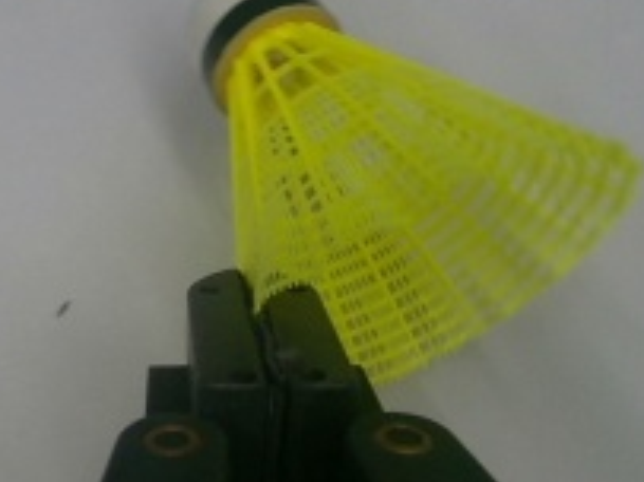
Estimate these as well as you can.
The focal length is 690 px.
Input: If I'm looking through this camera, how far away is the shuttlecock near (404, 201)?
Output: 4.8 in
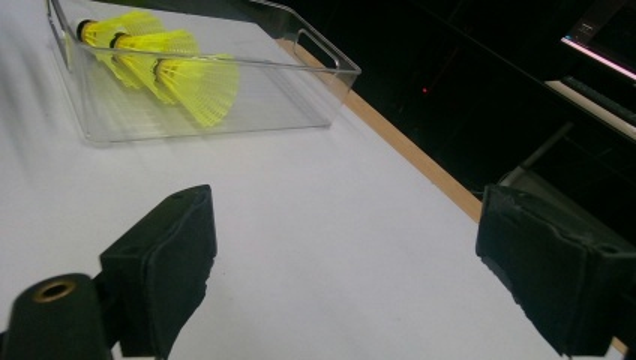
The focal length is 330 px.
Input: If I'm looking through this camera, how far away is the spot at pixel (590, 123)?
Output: 38.0 in
